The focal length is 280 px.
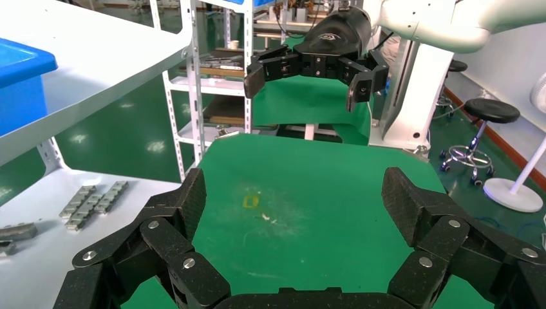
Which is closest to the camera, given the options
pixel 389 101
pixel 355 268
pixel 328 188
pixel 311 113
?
pixel 355 268

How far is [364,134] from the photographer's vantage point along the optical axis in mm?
1377

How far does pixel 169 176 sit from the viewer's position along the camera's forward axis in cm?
203.3

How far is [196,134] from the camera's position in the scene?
741mm

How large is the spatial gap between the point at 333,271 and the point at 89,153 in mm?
2341

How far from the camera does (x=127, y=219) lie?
2.276 feet

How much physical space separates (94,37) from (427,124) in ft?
6.556

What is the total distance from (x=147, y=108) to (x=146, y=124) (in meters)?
0.369

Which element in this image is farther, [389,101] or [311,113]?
[389,101]

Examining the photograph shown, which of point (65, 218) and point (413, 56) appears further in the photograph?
point (413, 56)

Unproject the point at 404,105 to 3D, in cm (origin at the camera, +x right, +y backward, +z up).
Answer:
(89.1, -190.7, 35.6)

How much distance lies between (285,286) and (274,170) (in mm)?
313

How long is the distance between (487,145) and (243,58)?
8.290ft

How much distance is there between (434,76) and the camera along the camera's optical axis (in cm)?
178.5

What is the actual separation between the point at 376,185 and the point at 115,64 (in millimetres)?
597

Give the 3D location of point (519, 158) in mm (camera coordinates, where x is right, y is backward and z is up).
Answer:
(2148, -2421, -1)

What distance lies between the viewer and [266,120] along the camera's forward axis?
146.4 centimetres

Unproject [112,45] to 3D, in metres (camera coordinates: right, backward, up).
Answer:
(-0.316, -0.545, 0.221)

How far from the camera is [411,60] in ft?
5.837

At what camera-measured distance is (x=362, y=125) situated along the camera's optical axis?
1382mm

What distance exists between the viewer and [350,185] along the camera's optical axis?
26.39 inches

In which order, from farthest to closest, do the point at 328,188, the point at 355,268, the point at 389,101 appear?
1. the point at 389,101
2. the point at 328,188
3. the point at 355,268

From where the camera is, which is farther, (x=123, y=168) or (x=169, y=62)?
(x=123, y=168)
